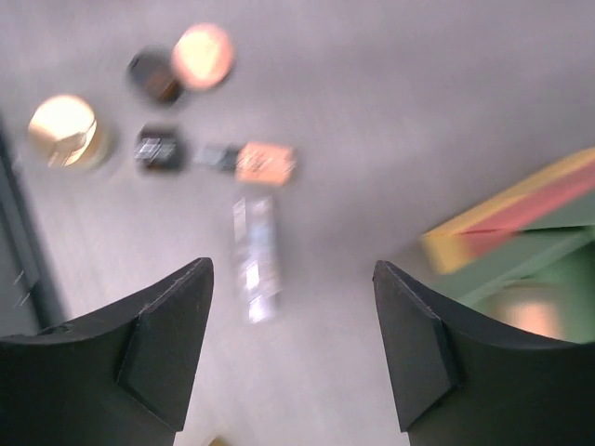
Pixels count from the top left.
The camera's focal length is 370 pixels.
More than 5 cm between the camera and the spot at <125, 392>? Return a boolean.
True

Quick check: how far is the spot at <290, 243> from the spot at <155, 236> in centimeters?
~13.9 cm

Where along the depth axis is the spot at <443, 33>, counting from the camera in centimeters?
~40.9 cm

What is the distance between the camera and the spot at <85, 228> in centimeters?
~36.7 cm

